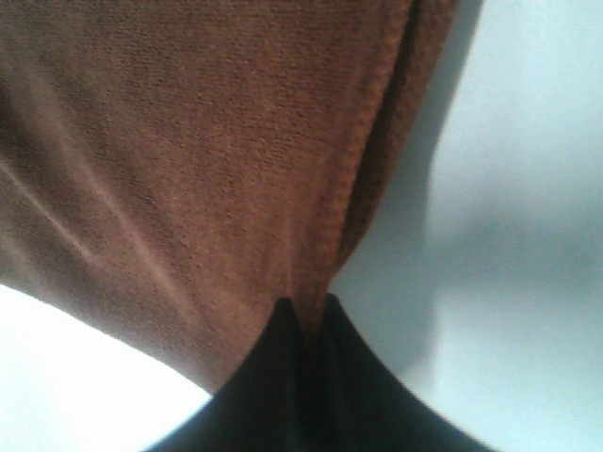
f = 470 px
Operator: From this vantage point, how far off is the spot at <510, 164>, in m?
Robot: Approximately 0.103 m.
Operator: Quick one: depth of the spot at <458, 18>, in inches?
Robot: Approximately 4.0 in.
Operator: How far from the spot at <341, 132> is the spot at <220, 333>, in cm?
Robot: Approximately 8.2 cm.
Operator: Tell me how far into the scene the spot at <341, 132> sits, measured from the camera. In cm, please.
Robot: Approximately 11.7 cm.
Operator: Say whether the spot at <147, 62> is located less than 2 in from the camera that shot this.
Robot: No.
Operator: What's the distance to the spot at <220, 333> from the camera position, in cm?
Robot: Approximately 15.7 cm.
